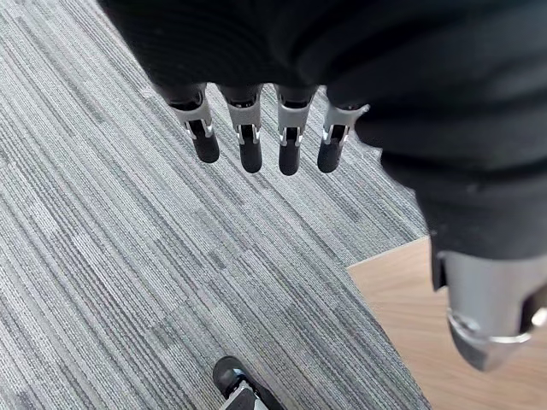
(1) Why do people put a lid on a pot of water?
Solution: A lid traps heat and steam, so the water boils faster.
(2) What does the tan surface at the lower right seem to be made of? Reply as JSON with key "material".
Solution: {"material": "wood or wood laminate"}
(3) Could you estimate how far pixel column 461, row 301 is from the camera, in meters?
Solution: 0.062m
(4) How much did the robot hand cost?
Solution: I can't tell the robot hand's cost from a photo.
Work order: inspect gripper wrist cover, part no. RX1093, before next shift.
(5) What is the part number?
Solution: The part number is RX1093.
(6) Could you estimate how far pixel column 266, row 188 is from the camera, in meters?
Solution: 0.635m
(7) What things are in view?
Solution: Robot fingers, striped flooring, a light wood-look surface, and a black-tipped object.
